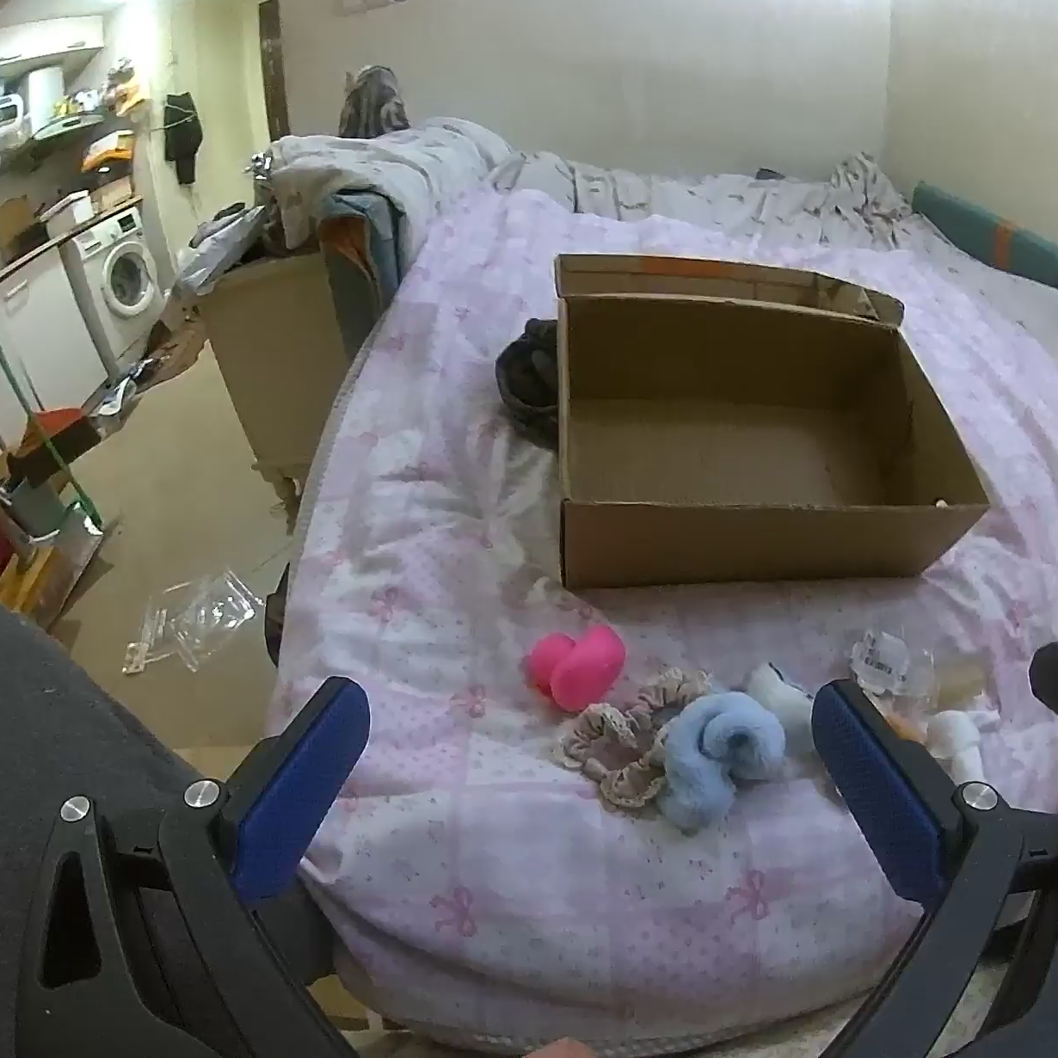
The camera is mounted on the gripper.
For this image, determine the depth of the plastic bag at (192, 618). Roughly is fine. 86 cm
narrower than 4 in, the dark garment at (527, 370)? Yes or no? yes
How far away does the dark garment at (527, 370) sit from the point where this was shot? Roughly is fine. 45 cm
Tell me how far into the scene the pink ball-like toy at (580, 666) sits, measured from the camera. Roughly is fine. 26 cm
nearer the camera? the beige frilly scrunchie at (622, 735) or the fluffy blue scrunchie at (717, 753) the fluffy blue scrunchie
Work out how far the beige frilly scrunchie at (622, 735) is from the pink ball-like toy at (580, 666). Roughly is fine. 4 cm
